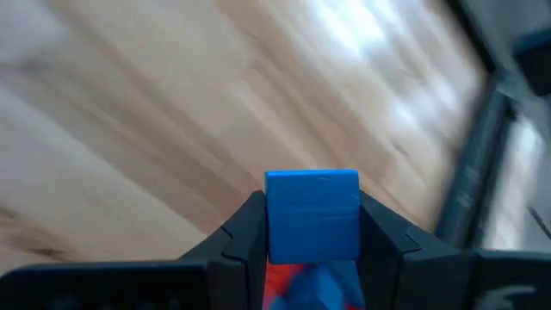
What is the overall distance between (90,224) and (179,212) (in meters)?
0.048

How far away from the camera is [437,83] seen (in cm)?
34.7

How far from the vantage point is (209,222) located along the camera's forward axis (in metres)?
0.189

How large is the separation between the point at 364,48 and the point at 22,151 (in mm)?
283

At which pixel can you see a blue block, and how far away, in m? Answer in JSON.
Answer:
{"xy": [312, 213], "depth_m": 0.091}

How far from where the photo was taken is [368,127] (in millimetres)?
276

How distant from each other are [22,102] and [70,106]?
0.020 m

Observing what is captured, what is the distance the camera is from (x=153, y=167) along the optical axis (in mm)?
175

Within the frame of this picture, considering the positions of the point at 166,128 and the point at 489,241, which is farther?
the point at 489,241

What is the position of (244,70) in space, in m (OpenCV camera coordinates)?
(-0.028, -0.066, 0.214)

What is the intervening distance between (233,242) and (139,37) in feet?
0.550

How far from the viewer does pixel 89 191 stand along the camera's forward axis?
157 mm

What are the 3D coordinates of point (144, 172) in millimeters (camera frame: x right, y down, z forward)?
(-85, 10, 172)

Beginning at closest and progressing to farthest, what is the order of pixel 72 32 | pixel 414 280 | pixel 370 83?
pixel 414 280 → pixel 72 32 → pixel 370 83

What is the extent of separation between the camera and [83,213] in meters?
0.154

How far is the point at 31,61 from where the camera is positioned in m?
0.150

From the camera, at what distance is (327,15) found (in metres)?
0.263

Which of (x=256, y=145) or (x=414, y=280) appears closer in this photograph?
(x=414, y=280)
